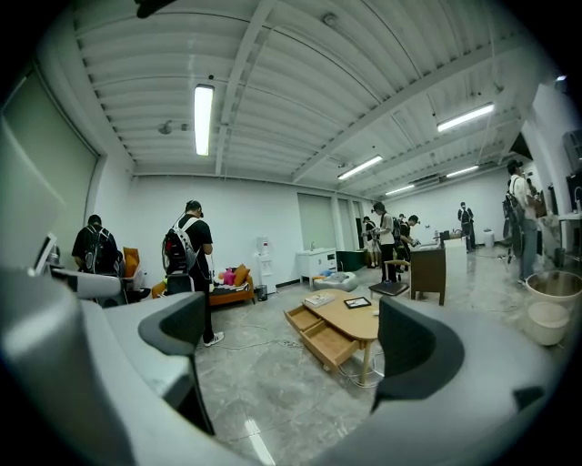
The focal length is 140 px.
* **the surface at x=226, y=286 distance from lens:** 224 cm
* **line length the surface at x=226, y=286 to the surface at x=319, y=295:** 174 cm
* **nearest pick (the surface at x=319, y=295, the surface at x=207, y=197):** the surface at x=319, y=295
* **the surface at x=300, y=234 distance from lens:** 374 cm
* **more distant of the surface at x=349, y=281 / the surface at x=291, y=197:** the surface at x=291, y=197
* **the surface at x=217, y=290 depth estimate:** 207 cm
